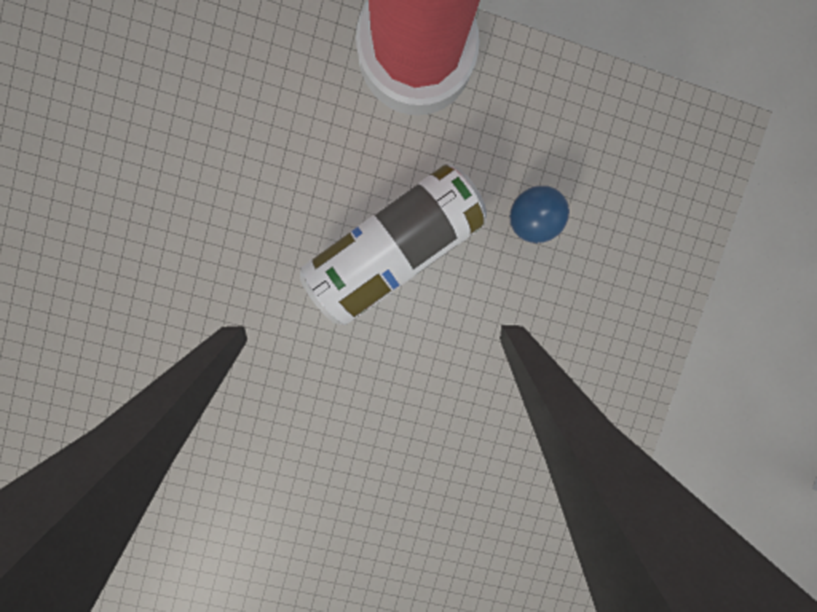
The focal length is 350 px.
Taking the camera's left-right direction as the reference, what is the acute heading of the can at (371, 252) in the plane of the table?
35 deg.
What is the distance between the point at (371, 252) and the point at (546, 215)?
5.0 inches.
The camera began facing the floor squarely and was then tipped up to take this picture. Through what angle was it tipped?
6 deg.
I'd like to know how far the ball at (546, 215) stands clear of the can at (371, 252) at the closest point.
0.9 inches.
